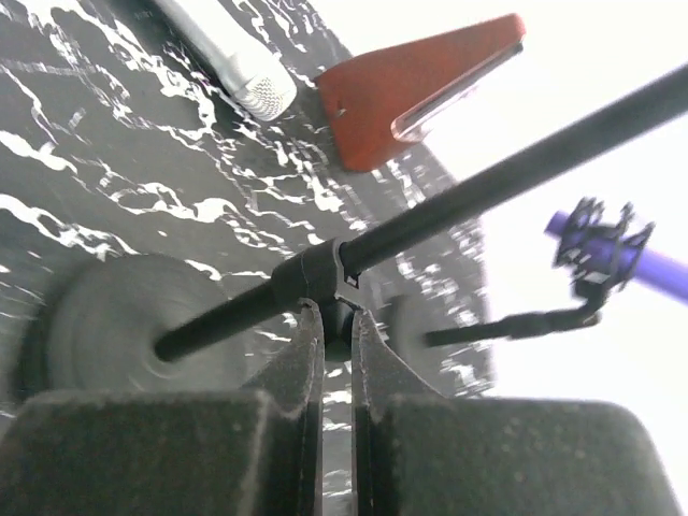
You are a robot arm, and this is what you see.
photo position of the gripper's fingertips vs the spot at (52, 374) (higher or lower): Higher.
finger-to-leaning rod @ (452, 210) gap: 5 centimetres.
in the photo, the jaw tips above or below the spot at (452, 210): Below.
